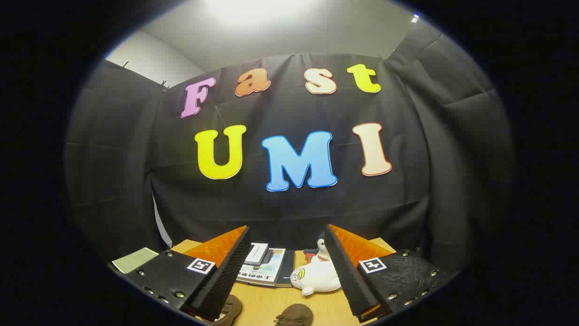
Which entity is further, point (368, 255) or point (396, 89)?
point (396, 89)

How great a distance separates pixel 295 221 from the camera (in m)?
0.710

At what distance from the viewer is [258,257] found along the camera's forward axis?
0.467 metres

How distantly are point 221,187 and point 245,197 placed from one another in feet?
0.502

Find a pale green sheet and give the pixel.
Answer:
(134, 259)

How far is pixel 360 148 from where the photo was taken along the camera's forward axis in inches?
28.23

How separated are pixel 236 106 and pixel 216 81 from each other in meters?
0.347

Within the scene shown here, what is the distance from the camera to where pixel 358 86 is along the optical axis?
76.1cm

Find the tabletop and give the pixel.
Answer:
[261, 305]

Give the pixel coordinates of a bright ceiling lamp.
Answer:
(261,4)

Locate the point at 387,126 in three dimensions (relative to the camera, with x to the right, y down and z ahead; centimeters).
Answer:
(53.8, -23.8, 71.3)

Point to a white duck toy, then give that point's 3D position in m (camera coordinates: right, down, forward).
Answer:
(316, 277), at (0.078, 0.372, 0.319)

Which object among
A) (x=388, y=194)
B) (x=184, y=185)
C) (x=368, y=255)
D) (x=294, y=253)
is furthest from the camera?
(x=184, y=185)

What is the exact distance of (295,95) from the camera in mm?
791

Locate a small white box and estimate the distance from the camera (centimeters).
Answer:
(256,253), 49.6 centimeters

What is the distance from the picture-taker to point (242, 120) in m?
0.802

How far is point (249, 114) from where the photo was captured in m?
0.802

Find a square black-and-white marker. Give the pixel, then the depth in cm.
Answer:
[200, 265], 5.7 cm

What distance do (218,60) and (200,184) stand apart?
1.341 m

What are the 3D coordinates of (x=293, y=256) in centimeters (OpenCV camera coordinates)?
(1.7, 44.8, 53.7)

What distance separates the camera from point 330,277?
305mm

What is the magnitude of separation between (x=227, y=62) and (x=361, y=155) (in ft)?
4.617

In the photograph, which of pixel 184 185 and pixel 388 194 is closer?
pixel 388 194
